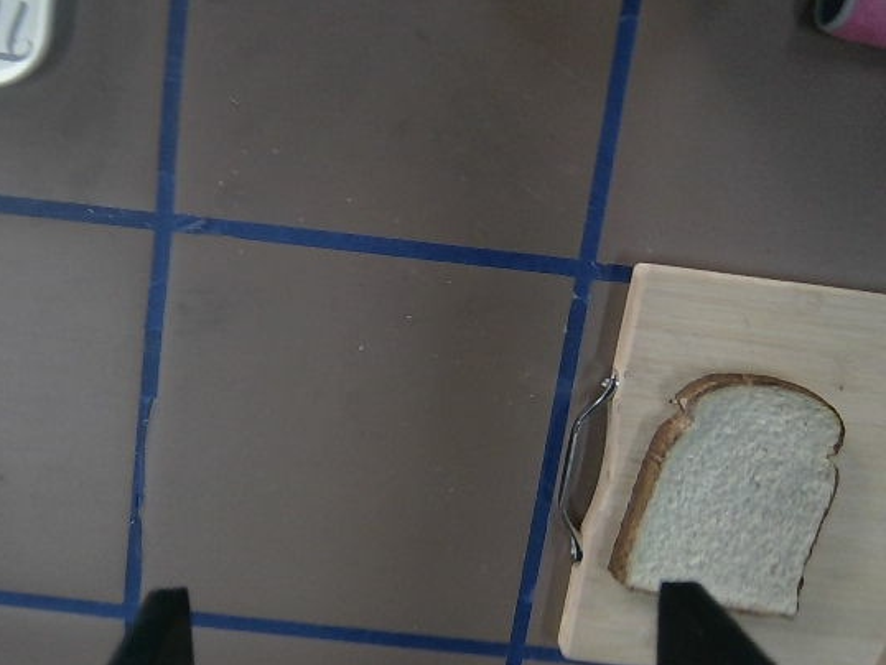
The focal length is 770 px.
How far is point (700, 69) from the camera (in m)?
0.40
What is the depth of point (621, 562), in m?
0.43
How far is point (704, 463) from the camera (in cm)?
41.5
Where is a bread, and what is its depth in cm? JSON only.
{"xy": [733, 489], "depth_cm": 41.9}
